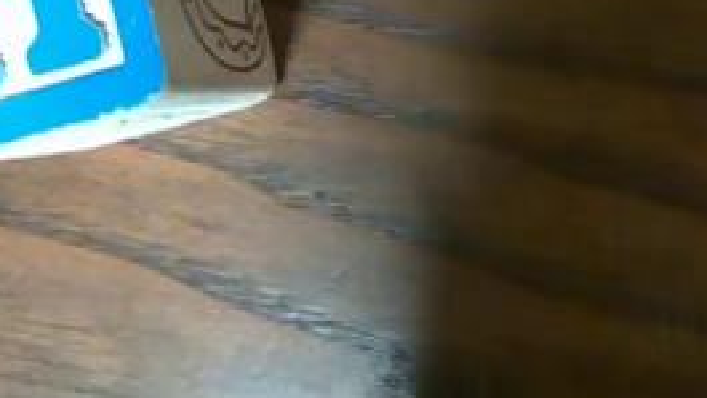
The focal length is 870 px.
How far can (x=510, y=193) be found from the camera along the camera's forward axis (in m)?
0.100

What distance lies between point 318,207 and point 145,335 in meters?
0.030

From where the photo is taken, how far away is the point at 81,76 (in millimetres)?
79

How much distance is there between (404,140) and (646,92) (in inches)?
1.08

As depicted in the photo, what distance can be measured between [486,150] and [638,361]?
3.0 cm

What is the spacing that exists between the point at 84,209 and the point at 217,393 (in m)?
0.030

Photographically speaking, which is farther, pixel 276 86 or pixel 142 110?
pixel 276 86

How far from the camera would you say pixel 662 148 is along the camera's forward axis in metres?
0.095

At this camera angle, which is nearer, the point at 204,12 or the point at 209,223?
the point at 204,12

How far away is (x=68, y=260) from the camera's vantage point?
0.115 metres

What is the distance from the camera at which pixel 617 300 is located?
0.320 feet

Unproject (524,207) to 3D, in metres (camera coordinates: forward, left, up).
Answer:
(0.099, -0.020, -0.001)

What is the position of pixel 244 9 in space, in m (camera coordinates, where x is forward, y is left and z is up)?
(0.097, 0.012, 0.021)

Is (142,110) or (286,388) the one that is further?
(286,388)

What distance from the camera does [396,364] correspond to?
10.5cm

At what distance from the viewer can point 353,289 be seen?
0.346 feet

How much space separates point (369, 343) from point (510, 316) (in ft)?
0.058

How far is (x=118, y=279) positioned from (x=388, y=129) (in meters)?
0.041

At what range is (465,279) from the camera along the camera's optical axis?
0.334ft

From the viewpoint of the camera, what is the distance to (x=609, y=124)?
0.315ft

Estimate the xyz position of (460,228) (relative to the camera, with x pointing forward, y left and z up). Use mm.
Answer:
(101, -13, -4)
